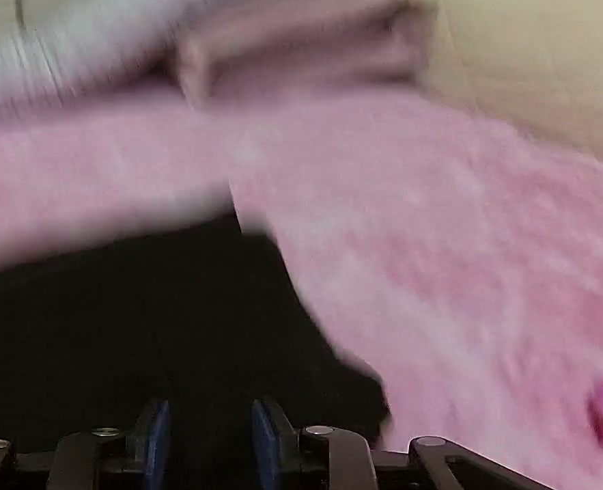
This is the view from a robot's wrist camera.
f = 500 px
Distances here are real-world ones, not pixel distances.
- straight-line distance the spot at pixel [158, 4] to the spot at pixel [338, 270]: 61.0 cm.
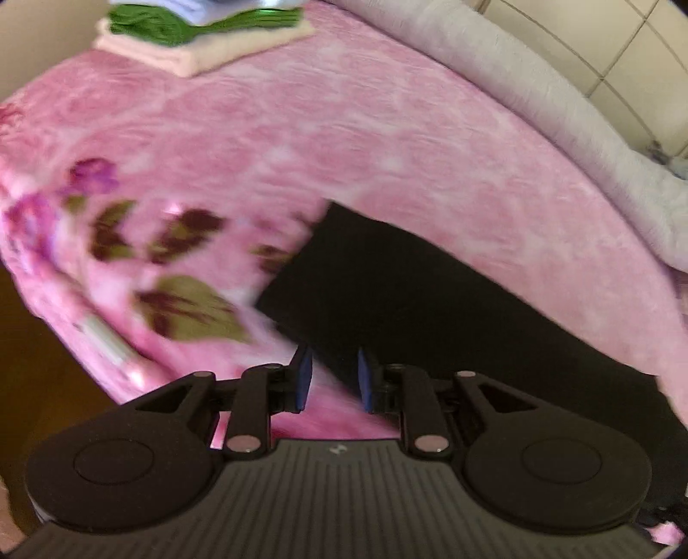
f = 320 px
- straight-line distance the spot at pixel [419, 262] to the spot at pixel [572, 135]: 64.3 cm.
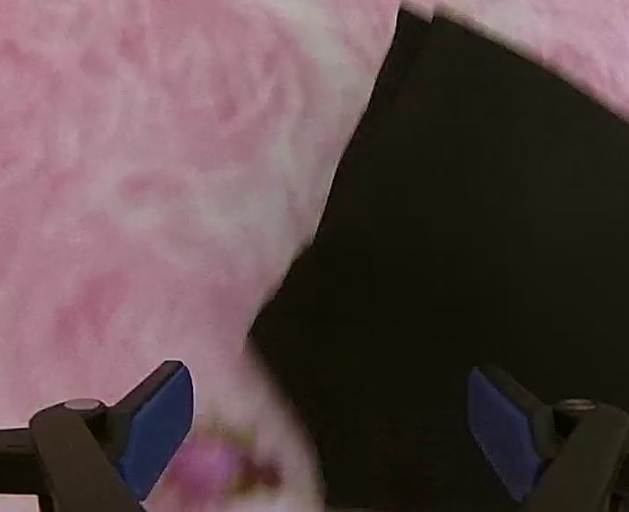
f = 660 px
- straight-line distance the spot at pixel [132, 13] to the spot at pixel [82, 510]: 27.2 cm.
